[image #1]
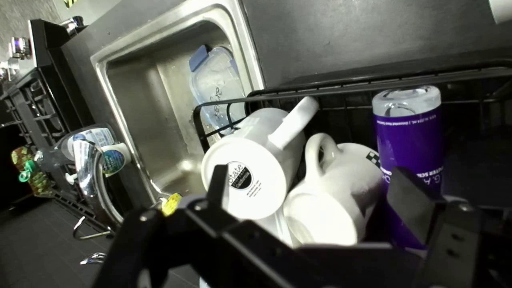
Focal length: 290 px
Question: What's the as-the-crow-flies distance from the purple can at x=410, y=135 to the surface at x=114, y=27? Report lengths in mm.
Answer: 623 millimeters

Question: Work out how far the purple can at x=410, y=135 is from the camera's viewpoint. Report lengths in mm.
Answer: 225 millimeters

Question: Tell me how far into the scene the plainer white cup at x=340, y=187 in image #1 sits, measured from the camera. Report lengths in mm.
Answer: 260 millimeters

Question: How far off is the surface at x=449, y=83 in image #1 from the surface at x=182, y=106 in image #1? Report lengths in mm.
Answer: 675 millimeters

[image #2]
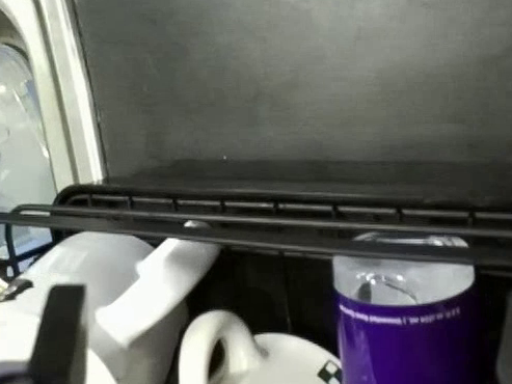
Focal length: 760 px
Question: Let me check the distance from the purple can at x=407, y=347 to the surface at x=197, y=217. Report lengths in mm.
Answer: 105 millimeters

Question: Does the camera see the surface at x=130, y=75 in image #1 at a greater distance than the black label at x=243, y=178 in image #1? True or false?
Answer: True

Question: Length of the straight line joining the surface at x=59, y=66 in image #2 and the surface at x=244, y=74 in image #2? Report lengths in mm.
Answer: 119 millimeters

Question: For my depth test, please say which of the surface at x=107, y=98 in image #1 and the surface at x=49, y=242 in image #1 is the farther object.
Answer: The surface at x=49, y=242 in image #1

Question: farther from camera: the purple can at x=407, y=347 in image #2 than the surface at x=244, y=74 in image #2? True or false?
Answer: False

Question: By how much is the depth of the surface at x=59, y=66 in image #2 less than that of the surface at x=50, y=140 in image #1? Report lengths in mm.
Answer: 537 millimeters

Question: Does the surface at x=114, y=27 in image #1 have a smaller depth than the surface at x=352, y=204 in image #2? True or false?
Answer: False

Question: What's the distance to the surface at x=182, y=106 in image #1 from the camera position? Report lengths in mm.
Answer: 795 millimeters

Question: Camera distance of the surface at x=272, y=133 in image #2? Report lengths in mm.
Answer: 389 millimeters

